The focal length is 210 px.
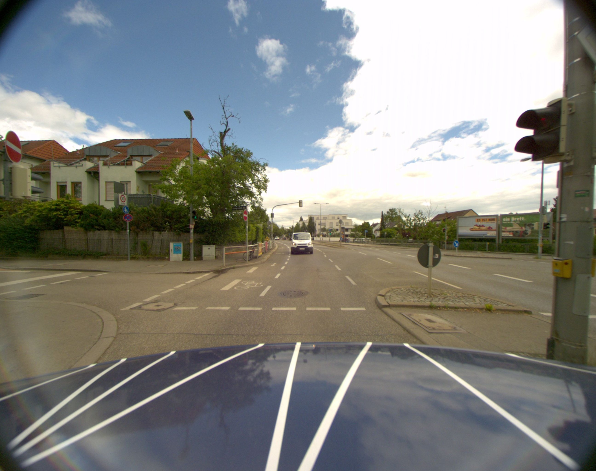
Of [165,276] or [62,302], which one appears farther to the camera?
[165,276]

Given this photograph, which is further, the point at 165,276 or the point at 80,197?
the point at 80,197

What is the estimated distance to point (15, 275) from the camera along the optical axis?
8.53m

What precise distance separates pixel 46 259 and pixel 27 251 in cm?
113

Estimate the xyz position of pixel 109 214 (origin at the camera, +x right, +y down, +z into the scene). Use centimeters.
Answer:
(-1060, -128, 1169)

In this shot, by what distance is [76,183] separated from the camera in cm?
1552

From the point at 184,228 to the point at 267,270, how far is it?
6539 millimetres

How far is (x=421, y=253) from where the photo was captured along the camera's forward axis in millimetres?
4925

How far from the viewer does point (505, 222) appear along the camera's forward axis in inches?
965

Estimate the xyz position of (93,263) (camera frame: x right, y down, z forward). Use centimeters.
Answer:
(-1082, 135, 1102)

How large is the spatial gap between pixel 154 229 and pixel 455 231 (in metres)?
33.8

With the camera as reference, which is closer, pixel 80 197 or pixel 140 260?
pixel 140 260

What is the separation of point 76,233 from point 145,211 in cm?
381

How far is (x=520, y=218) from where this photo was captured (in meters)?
23.7

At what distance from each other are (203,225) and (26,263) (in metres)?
9.33

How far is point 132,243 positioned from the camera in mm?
11888

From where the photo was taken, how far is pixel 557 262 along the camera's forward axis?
2.20 m

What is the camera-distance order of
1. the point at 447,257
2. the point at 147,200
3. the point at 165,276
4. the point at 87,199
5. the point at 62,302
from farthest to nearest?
the point at 87,199 → the point at 447,257 → the point at 147,200 → the point at 165,276 → the point at 62,302

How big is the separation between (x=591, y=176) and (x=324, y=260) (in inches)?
432

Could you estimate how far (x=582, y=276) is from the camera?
8.36 m

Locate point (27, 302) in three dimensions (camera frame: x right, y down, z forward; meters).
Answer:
(-6.98, 1.66, 5.38)

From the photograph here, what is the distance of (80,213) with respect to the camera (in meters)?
11.9

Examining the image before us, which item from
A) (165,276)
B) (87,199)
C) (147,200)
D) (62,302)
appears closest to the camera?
(62,302)
